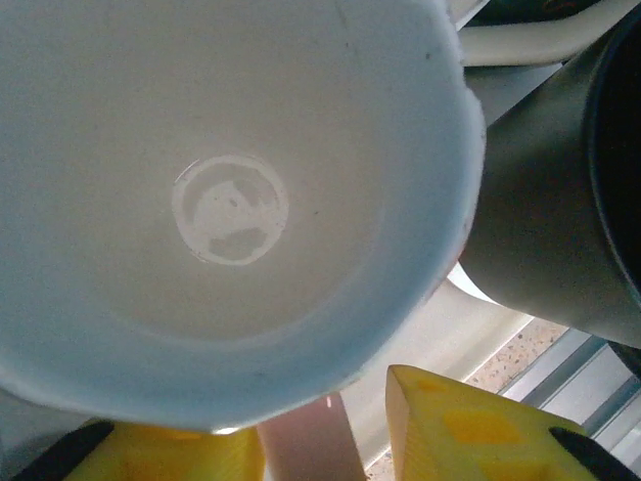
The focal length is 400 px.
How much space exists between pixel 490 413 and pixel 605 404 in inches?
6.58

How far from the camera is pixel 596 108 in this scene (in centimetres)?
7.7

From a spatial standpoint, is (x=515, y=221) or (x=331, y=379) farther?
(x=515, y=221)

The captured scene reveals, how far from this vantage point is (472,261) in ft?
0.454

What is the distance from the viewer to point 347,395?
166 mm

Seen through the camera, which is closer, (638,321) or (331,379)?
(331,379)

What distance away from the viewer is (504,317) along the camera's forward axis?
0.595 ft

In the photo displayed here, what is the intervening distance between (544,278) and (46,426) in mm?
173

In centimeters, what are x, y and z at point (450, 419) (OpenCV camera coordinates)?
(2.3, 3.1, 6.9)

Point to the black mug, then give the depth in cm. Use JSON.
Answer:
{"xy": [548, 251], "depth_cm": 9.3}

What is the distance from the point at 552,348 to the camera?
186 mm

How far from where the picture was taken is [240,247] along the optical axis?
0.454ft

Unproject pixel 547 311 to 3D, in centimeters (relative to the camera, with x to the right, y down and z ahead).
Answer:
(6.6, 2.1, 11.4)

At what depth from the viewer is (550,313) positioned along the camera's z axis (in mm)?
112

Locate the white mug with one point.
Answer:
[222,199]

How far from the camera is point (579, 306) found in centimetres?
9.3

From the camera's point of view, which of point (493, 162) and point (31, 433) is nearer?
point (493, 162)

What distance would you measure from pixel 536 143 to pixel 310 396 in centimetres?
8.3

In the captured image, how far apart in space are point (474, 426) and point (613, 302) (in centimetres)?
3.9
